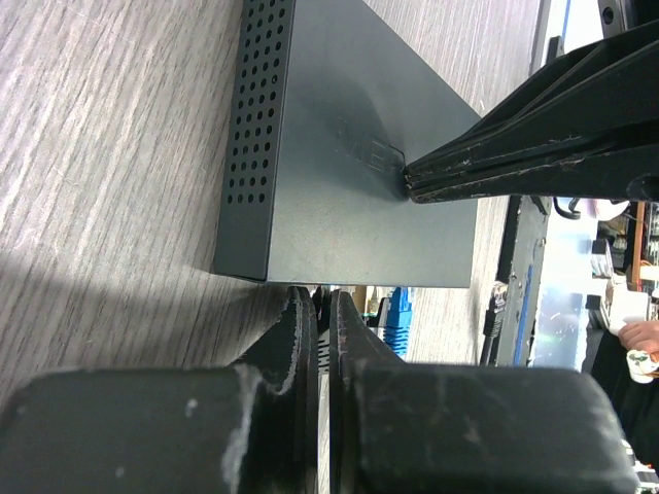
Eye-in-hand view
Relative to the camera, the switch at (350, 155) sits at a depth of 138 millimeters.
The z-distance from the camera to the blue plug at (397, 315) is 184 millimeters.
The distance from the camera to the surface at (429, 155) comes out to 155 millimeters.
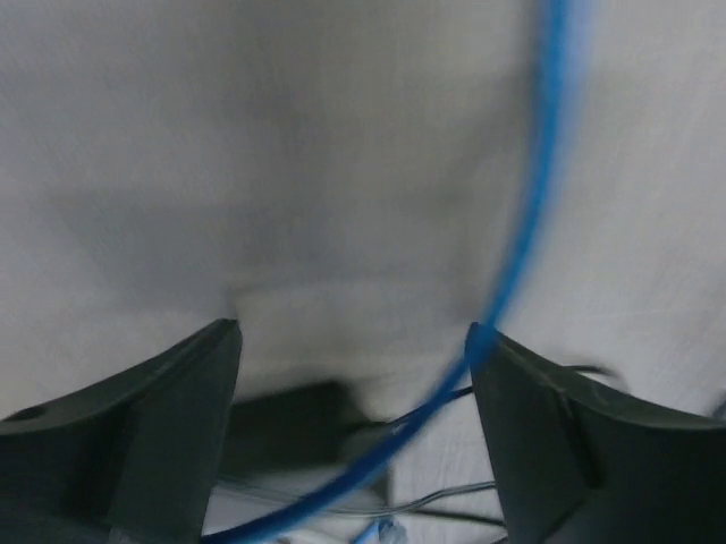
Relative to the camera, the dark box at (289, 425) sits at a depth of 178 millimeters.
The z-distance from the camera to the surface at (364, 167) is 112 millimeters.
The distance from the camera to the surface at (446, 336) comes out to 163 millimeters.
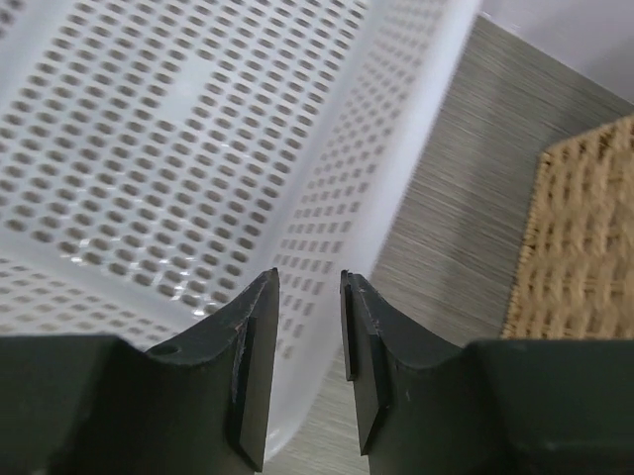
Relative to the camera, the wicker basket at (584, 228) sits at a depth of 247 millimeters.
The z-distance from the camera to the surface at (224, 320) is 96 millimeters.
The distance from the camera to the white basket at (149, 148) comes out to 244 millimeters.
